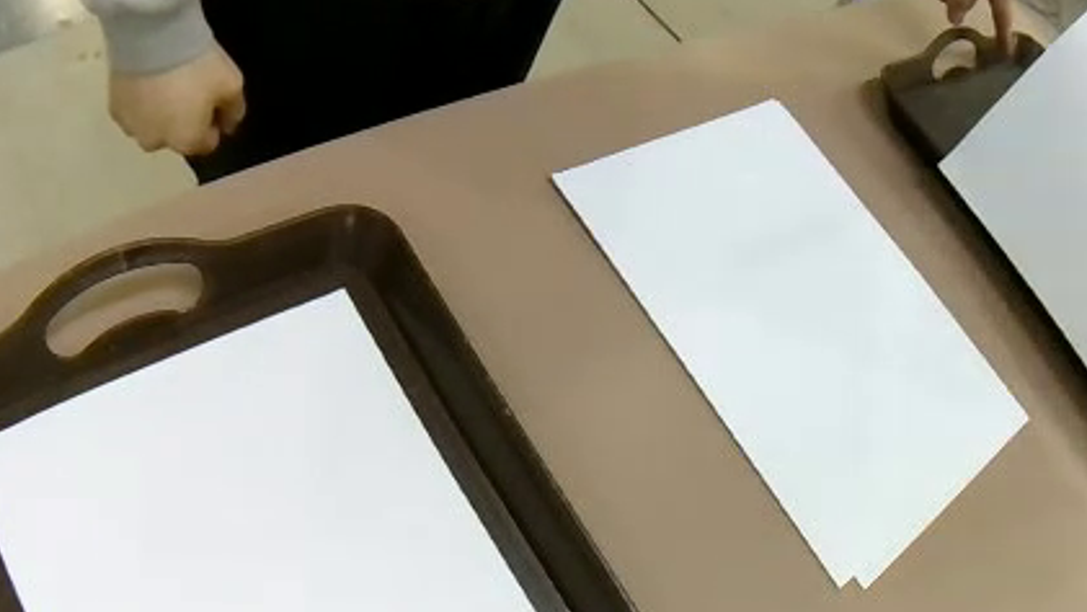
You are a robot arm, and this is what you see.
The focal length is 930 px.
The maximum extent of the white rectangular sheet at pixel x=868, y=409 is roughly 300mm.
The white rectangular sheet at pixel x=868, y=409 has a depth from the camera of 572mm.
